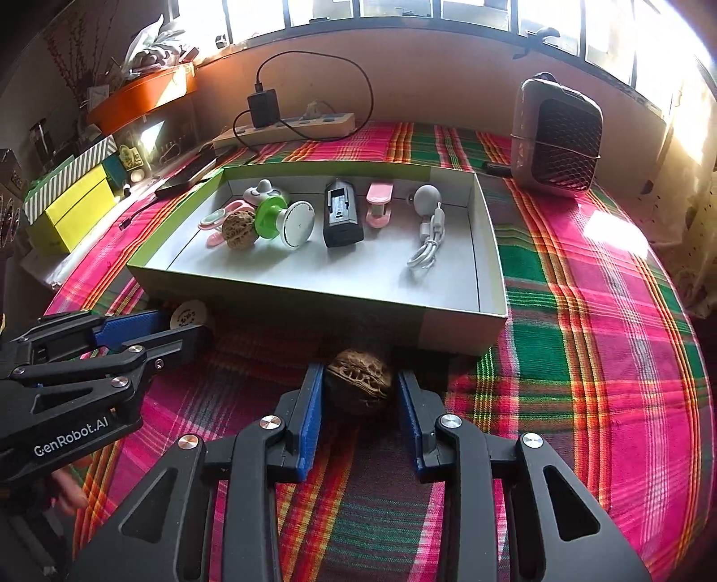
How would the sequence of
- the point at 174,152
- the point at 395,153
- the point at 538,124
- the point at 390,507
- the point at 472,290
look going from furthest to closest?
the point at 174,152 → the point at 395,153 → the point at 538,124 → the point at 472,290 → the point at 390,507

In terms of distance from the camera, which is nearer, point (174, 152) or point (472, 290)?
point (472, 290)

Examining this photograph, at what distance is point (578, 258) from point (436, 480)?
21.6 centimetres

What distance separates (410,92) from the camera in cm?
38.3

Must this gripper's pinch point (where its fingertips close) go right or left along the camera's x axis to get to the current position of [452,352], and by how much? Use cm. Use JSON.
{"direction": "right", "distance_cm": 4.7}

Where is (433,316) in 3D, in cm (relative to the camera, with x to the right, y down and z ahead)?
(3.2, 0.7, 11.3)

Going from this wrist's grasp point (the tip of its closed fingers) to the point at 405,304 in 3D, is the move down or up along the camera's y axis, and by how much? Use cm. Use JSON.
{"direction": "up", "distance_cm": 3.5}

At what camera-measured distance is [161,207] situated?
0.917 ft

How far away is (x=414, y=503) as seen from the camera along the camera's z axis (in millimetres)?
90

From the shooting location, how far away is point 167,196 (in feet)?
0.975

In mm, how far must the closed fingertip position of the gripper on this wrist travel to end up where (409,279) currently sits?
70

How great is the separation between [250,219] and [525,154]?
26.9 centimetres

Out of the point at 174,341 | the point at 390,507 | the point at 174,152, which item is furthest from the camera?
the point at 174,152

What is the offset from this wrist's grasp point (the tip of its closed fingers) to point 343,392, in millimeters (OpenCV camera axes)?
(-6, 1, -21)

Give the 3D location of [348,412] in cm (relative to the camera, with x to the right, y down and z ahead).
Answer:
(-0.3, 4.8, 11.2)

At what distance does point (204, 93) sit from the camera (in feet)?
1.377

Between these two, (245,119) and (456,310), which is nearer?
(456,310)

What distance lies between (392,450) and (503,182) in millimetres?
290

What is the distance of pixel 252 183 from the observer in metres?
0.243

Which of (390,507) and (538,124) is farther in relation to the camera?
(538,124)

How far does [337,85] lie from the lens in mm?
399

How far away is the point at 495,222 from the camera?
0.206 m

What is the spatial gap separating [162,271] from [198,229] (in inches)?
3.88

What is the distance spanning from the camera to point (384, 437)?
111mm

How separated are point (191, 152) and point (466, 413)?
65.1 centimetres

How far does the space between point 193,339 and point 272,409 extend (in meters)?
0.054

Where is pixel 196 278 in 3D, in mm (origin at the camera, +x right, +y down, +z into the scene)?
(-87, -12, 133)
